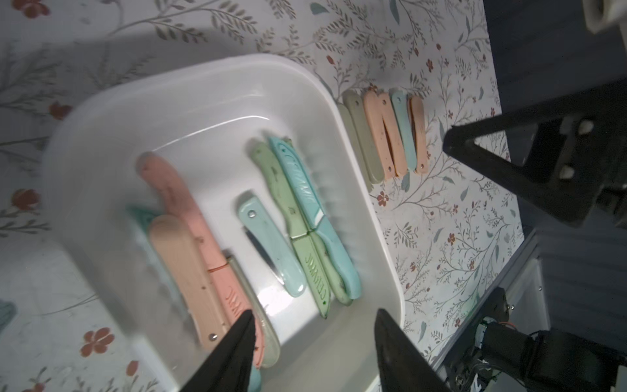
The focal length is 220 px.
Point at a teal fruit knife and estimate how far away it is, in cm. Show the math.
Location: (318, 223)
Opposite edges: (276, 138), (356, 298)
Apparent span = √((356 − 276)² + (298 − 138)²) = 179 px
Real span ≈ 16.8 cm
Depth = focal length × real span ÷ apparent span = 220 × 16.8 ÷ 179 = 20.6 cm
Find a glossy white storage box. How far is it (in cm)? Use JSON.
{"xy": [192, 113], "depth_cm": 15.1}
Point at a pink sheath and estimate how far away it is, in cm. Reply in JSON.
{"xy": [157, 172], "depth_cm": 15.2}
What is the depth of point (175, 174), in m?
0.16
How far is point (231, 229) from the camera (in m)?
0.18
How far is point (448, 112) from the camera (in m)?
0.34
